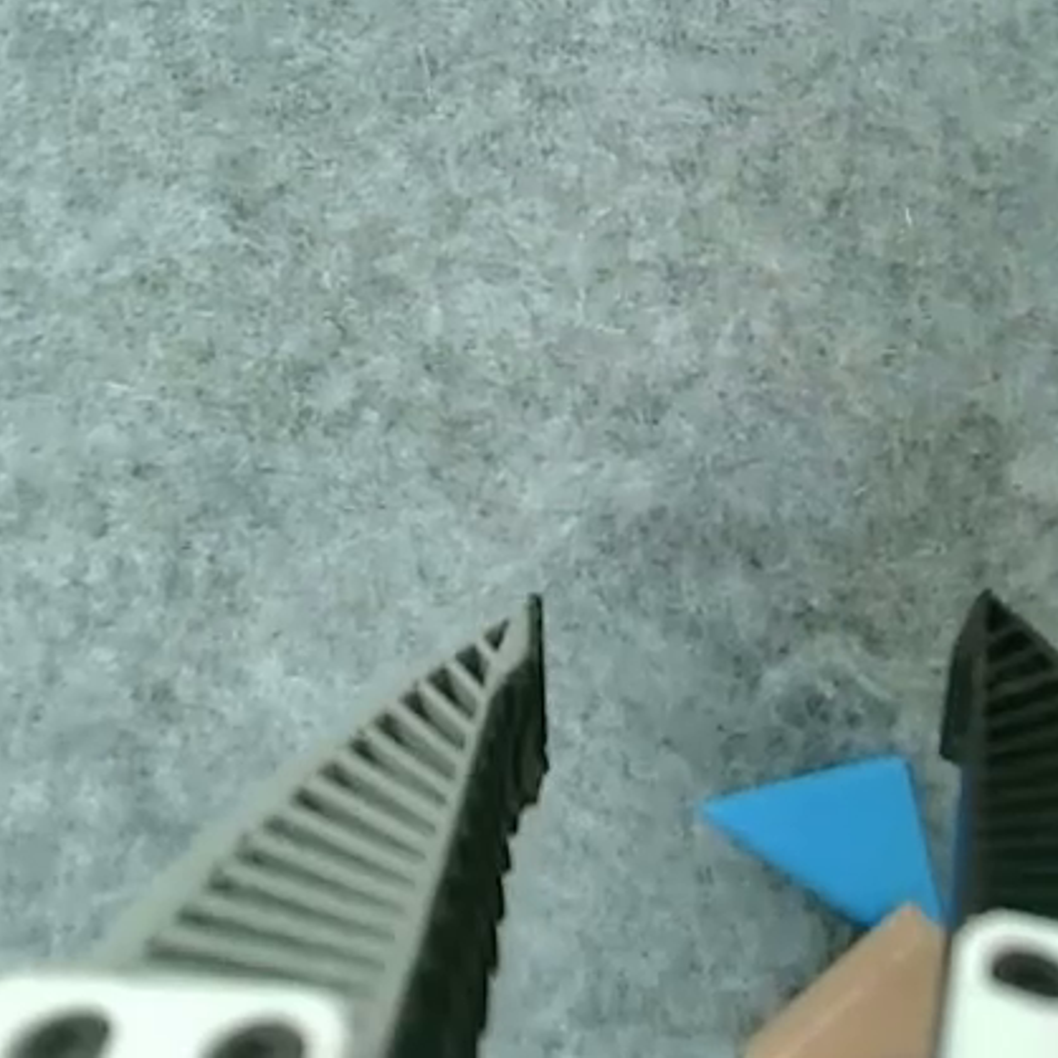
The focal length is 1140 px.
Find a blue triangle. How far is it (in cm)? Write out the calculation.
Position in the image: (844, 833)
Edges: (801, 774), (836, 909)
Apparent size = √((836 - 801)² + (909 - 774)²) = 139 px
Physical size ≈ 2.0 cm
Depth = focal length · physical size / apparent size = 1140 · 2.0 / 139 = 16.4 cm
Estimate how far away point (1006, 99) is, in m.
0.214
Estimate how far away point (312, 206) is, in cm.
20.0
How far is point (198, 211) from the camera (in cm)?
19.8
